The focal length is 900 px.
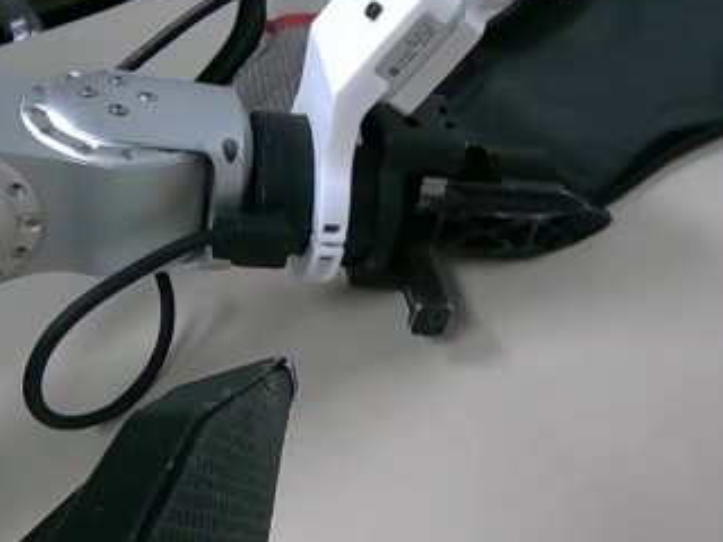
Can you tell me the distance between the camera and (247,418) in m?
0.088

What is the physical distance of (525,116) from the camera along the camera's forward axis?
0.416 metres

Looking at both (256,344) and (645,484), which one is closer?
(645,484)

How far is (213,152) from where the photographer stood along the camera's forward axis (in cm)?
29.5

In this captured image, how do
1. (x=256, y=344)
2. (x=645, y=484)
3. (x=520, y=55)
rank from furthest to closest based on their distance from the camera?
(x=520, y=55) > (x=256, y=344) > (x=645, y=484)

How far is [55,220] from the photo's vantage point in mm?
289

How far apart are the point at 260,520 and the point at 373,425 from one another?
0.201 meters

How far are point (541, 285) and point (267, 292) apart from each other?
0.109 m

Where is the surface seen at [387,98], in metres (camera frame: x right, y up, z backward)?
(0.009, 0.056, -0.292)

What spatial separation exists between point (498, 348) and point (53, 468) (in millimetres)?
159

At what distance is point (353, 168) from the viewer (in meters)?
0.304

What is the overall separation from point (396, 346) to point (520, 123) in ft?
0.491

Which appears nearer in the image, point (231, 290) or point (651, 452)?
point (651, 452)

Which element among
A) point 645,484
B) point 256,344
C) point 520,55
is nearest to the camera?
point 645,484

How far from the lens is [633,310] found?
0.301 metres

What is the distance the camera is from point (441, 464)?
10.65 inches

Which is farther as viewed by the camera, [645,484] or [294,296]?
[294,296]

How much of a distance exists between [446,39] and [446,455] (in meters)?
0.129

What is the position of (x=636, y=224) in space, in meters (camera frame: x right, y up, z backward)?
(0.106, 0.018, -0.335)

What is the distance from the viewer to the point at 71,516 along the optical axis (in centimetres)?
7.0

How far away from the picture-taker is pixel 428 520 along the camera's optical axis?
0.256 meters

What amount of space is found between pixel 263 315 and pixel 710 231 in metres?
0.173

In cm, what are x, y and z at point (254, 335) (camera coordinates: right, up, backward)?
(-3.9, -2.4, -34.0)
